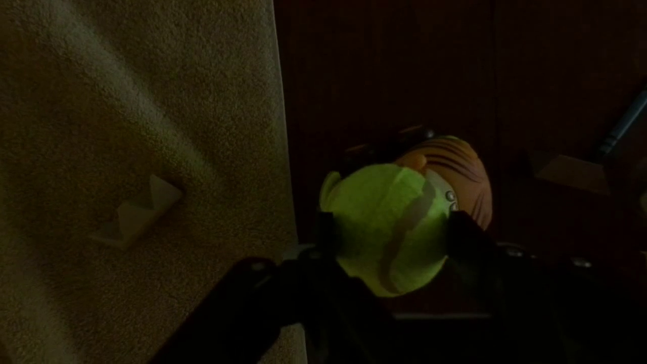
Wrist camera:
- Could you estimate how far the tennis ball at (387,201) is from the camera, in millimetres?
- It's roughly 159 millimetres from the lens.
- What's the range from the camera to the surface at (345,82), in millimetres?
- I'd say 281 millimetres.
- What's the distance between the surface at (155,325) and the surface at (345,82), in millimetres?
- I get 235 millimetres.
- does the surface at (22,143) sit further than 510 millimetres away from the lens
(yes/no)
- No
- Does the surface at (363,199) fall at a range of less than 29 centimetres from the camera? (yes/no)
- Yes
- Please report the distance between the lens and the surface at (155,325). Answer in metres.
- Its depth is about 0.283 metres.
